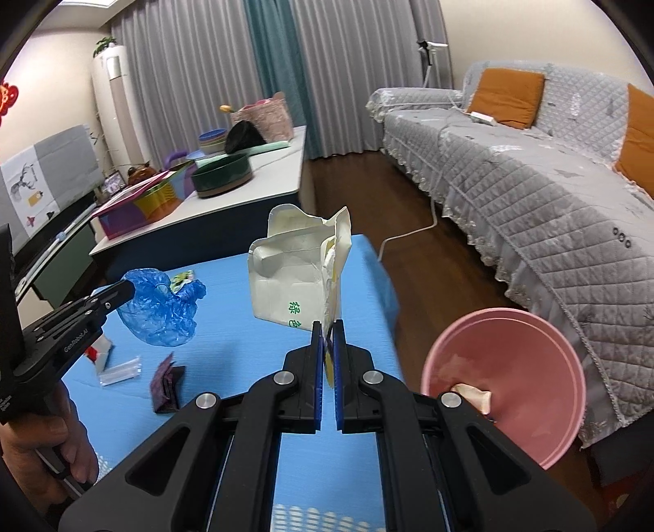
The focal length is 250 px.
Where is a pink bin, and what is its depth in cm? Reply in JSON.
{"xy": [507, 377], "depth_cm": 32.7}
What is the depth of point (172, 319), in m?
0.204
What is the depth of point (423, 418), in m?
0.065
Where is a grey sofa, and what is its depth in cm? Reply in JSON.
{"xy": [531, 184], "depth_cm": 40.4}
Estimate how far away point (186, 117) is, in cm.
170.2
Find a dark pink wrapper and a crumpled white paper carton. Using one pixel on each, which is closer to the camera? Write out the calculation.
Dark pink wrapper: pixel (166, 383), depth ~ 23.5 cm
Crumpled white paper carton: pixel (299, 270), depth ~ 19.1 cm
Compare the depths: 19.1 < 23.5
Closer to the camera: crumpled white paper carton
